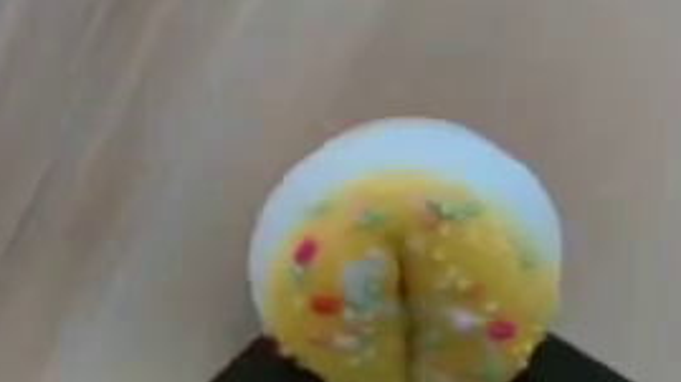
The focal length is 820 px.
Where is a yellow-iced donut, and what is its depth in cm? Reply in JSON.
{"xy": [408, 241], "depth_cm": 7.9}
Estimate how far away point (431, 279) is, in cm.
7.9
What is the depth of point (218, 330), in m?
0.126
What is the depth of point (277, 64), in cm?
12.0
